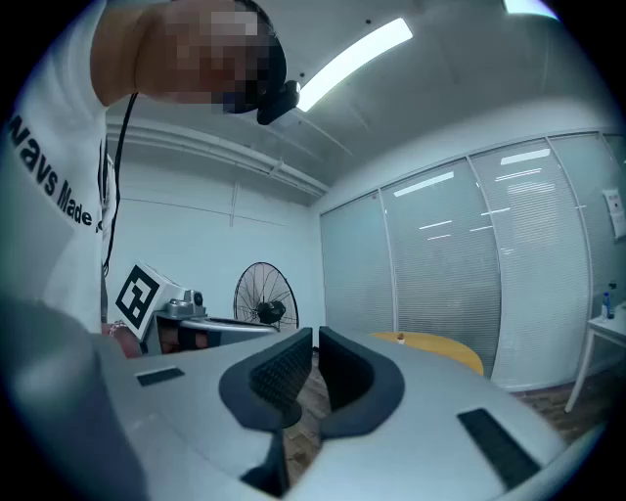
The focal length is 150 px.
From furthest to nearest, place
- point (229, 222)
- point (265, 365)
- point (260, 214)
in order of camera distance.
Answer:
point (260, 214) → point (229, 222) → point (265, 365)

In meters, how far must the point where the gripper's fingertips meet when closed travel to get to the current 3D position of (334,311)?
2.234

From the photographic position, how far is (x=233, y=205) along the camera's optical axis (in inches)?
72.04

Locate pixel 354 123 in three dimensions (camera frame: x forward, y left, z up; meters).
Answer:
(1.922, -0.642, 2.129)

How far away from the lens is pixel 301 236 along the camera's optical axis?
250.1 cm

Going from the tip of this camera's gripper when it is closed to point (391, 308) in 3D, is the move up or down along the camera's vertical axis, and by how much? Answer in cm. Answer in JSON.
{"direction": "down", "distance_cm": 58.6}

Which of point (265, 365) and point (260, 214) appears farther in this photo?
point (260, 214)

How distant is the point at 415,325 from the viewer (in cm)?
133.1

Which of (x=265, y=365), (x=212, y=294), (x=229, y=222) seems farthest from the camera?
(x=229, y=222)

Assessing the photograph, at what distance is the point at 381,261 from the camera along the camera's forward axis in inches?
66.97

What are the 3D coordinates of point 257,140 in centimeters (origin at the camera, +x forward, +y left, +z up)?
(197.1, 93.7, 184.3)

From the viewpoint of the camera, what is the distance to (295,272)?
2.273 meters

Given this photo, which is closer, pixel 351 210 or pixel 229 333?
pixel 229 333

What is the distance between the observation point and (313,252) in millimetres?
2569

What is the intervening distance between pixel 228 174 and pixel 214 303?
1777mm

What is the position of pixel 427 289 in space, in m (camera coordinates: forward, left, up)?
(1.293, -1.163, -0.367)

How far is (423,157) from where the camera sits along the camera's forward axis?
1.345 m

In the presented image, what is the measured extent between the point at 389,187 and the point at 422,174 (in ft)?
1.389

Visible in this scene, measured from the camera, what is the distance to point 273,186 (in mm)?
2316

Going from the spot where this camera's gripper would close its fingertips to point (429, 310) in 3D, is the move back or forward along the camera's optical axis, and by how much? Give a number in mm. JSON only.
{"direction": "forward", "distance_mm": 1140}

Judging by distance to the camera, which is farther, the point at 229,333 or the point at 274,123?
the point at 274,123

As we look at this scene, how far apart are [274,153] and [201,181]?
1.248 m

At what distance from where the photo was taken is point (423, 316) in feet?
4.226

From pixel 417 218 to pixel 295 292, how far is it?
1.889 metres

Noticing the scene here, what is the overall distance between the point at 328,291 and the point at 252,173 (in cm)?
222.7

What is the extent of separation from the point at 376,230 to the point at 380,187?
1.898ft

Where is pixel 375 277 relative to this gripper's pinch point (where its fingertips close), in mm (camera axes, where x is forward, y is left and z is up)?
(1641, -747, -242)
